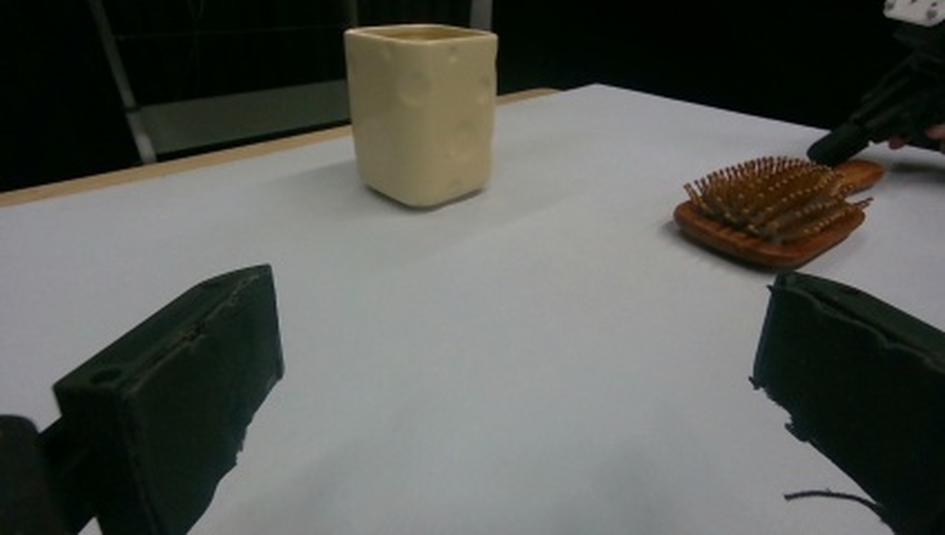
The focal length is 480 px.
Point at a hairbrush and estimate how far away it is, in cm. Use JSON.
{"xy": [772, 201], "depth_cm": 30.0}
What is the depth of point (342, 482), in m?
0.161
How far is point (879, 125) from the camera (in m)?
0.400
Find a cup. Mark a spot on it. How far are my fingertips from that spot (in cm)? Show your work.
Where the fingertips would meet: at (516, 295), depth ≈ 11.2 cm
Cup: at (426, 114), depth ≈ 30.2 cm
Ahead = object depth − fingertip depth = 30.2 − 11.2 = 19.0 cm
Right of the fingertips ≈ -3.8 cm
Down from the fingertips ≈ -10.2 cm
Distance = √(ahead² + right² + down²) = √(19.0² + (-3.8)² + (-10.2)²) = 21.9 cm
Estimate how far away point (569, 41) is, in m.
1.391
